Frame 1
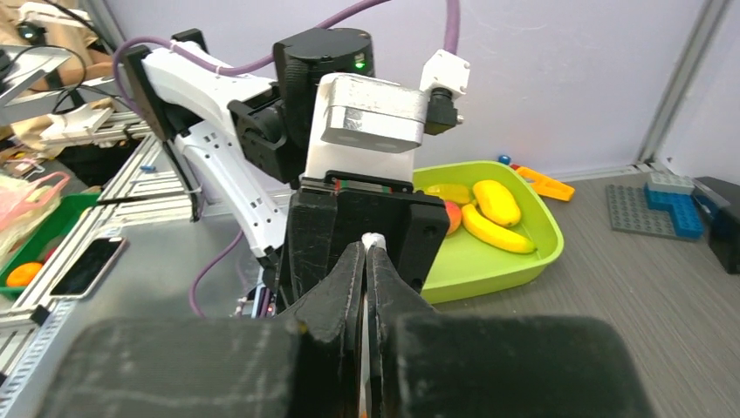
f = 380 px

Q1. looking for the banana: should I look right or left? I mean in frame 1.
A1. Right

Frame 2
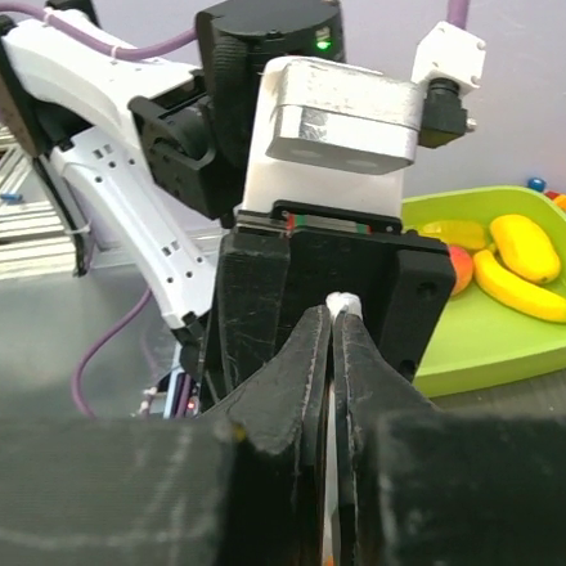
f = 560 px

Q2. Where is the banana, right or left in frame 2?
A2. Right

